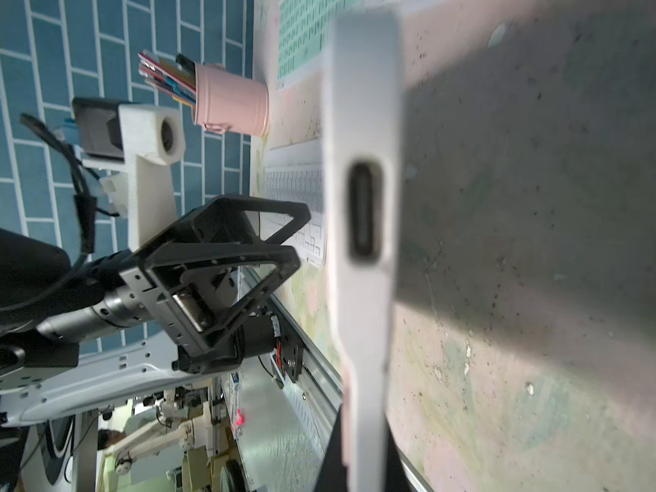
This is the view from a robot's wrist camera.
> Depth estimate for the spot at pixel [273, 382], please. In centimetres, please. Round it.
53 cm
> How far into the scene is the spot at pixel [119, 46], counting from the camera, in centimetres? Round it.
55 cm
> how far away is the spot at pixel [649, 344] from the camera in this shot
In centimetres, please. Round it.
10 cm
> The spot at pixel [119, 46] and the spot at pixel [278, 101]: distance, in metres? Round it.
0.32 m
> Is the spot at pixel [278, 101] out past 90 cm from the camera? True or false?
False
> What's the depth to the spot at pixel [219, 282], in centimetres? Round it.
17 cm
